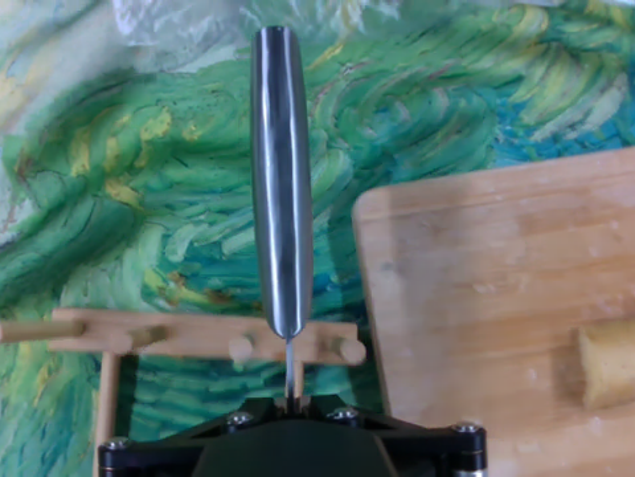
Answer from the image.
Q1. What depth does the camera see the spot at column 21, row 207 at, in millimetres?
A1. About 312mm.

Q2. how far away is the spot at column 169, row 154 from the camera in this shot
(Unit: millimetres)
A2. About 321mm.

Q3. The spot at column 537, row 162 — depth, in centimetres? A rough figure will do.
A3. About 33cm.

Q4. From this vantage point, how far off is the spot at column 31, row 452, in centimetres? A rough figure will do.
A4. About 31cm.

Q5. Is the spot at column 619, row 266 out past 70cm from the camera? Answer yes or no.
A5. No.

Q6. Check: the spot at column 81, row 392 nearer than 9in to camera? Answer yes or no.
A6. No.

